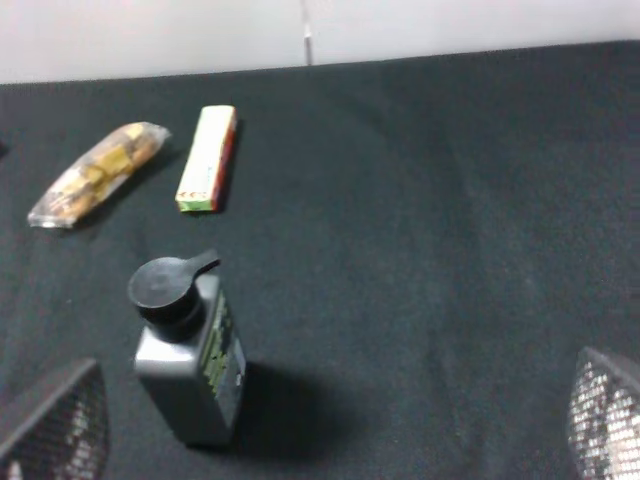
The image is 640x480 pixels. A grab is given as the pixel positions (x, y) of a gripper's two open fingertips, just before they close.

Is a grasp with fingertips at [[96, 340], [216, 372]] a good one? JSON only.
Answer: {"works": false, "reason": "slips"}

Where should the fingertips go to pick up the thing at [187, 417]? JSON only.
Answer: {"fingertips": [[132, 325], [240, 287]]}

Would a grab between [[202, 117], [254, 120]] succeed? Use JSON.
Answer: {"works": false, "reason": "off_balance"}

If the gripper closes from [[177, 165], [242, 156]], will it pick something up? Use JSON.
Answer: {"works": true}

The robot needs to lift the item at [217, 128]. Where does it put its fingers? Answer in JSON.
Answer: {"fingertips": [[183, 160], [238, 160]]}

